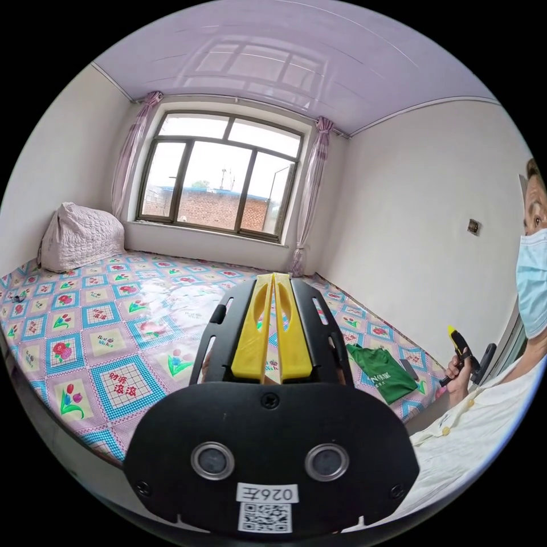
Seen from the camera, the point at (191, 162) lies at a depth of 1.77 m.
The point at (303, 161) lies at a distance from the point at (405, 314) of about 2.29 m.
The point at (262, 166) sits 2.05 m from the camera.
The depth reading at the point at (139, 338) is 0.62 m.
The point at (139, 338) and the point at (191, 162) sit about 2.33 m from each other.
